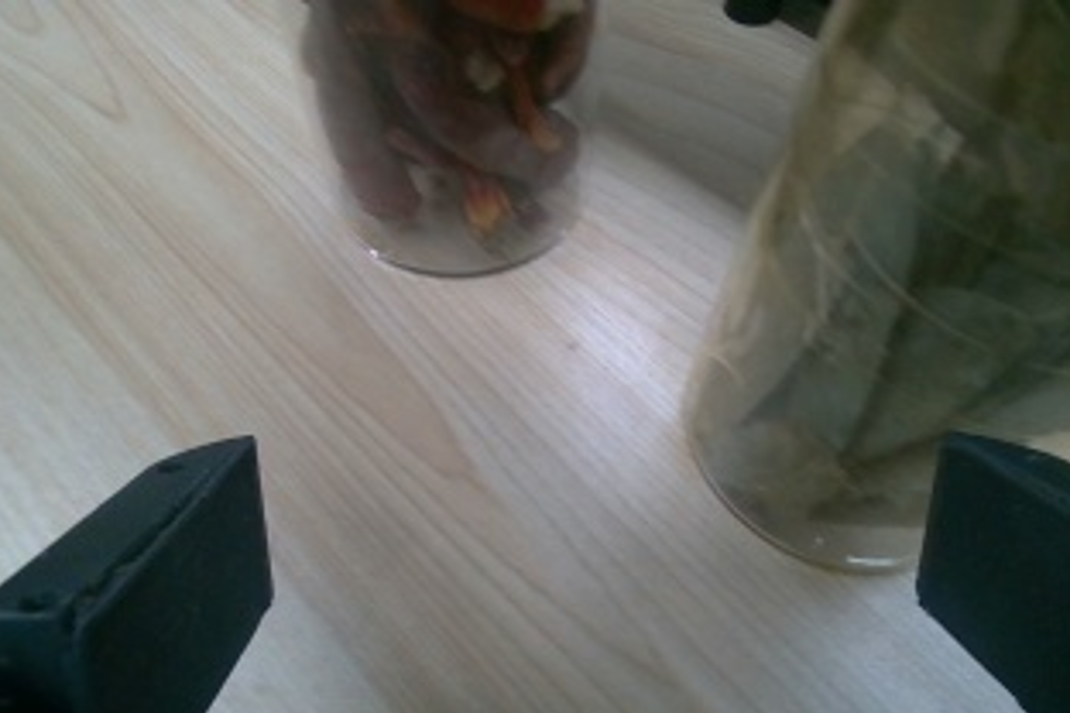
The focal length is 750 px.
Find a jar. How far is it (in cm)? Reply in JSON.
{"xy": [450, 87], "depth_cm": 13.6}
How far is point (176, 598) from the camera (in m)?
0.070
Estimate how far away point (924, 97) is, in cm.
7.9
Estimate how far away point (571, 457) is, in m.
0.153
